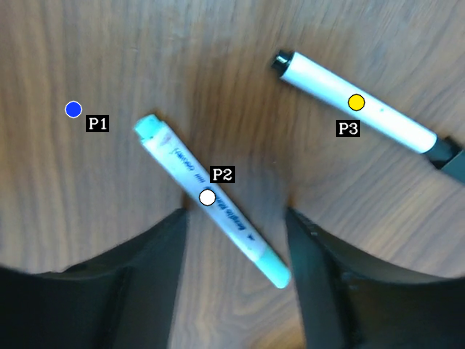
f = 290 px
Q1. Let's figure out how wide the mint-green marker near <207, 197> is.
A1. 1.3 cm

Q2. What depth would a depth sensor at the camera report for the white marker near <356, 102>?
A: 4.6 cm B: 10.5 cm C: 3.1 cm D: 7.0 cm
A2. B

